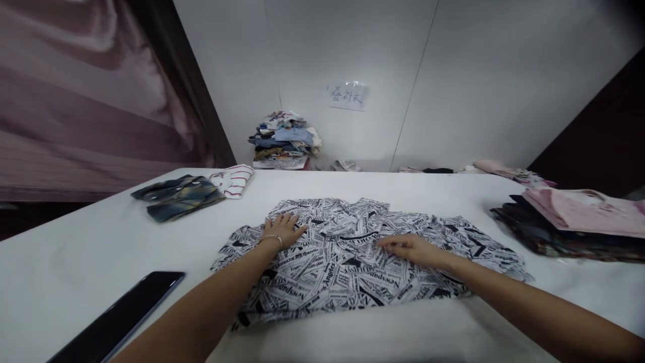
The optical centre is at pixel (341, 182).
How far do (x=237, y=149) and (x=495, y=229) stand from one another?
1895mm

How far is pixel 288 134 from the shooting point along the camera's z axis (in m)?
1.082

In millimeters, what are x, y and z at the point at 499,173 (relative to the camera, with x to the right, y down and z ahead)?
(1687, -128, 1669)

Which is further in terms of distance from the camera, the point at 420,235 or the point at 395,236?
the point at 420,235

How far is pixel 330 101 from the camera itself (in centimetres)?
122.5

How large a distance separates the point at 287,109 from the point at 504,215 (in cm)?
154.1

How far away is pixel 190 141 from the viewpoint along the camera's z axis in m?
1.340

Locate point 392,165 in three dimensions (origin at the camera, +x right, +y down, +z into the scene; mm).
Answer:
(525, -235, 1634)

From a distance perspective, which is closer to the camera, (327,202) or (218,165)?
(327,202)

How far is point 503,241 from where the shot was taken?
47.1 centimetres

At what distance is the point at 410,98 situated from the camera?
1.234 meters

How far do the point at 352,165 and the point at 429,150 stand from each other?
2.657 feet

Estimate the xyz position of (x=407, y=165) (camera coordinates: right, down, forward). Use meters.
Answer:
(0.704, -0.232, 1.667)

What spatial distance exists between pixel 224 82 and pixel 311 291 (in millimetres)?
1669

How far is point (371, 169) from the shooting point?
1.639m

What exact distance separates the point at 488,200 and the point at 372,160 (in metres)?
1.028

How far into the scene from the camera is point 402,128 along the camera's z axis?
1396mm

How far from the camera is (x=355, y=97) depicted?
1.228 meters

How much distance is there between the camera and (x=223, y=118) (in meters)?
1.303

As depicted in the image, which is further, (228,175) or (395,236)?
(228,175)

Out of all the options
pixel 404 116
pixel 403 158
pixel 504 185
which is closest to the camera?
pixel 504 185

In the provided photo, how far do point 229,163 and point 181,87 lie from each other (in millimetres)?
852

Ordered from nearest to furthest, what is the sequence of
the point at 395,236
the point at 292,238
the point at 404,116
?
the point at 395,236
the point at 292,238
the point at 404,116
